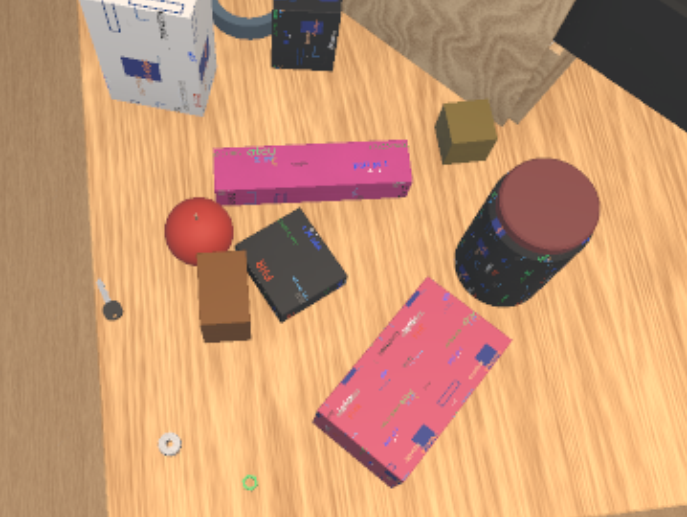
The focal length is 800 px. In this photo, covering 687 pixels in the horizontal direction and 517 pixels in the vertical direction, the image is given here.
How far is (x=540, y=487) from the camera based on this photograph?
74.7cm

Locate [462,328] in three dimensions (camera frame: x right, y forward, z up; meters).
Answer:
(0.104, 0.721, -0.062)

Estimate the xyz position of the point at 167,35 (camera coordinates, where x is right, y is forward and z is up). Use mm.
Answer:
(-160, 721, 202)

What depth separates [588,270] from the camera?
827 mm

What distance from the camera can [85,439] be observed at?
1.332 metres

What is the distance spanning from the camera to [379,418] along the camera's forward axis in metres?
0.685

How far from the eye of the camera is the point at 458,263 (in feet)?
2.605

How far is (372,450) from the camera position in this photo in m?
0.675

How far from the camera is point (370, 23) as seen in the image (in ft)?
2.929

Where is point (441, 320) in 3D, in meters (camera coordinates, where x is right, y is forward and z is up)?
(0.086, 0.721, -0.056)

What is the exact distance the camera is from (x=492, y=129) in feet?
2.694

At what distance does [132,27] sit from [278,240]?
0.237m

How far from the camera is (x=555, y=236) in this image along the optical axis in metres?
0.666
